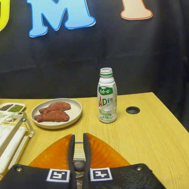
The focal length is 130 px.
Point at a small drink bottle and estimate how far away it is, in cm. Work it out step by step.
Pixel: (107, 95)
Endpoints: (97, 95), (117, 95)
Size in the image = 117 − 97 = 20 px
Physical size ≈ 5.9 cm
Distance from the camera = focal length × physical size / size in the image = 130 × 5.9 / 20 = 38.4 cm
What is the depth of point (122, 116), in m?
0.437
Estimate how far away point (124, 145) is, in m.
0.288
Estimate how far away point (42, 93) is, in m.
0.678
